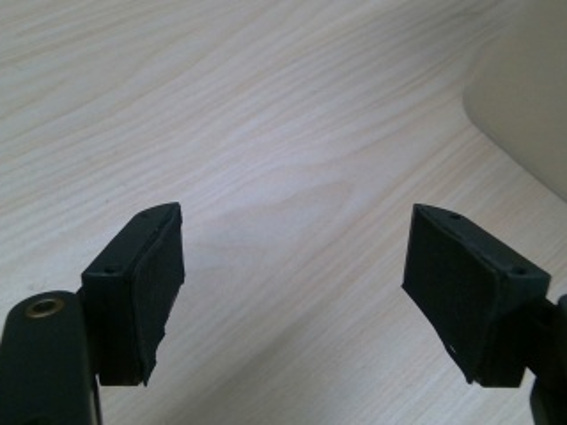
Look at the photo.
### Could you estimate how far point [376, 328] is from the camera? Measure in cm.
16.0

### Now determine: point [411, 310] or point [553, 126], which is farther from the camera?
point [553, 126]

### Give the depth of point [197, 273] relative to the camera. Measure in cm.
16.1

### i need the depth for point [277, 169]
Measure in cm.
19.1

### Could you check which is nearer to the camera, point [564, 75] or point [434, 121]?
point [564, 75]

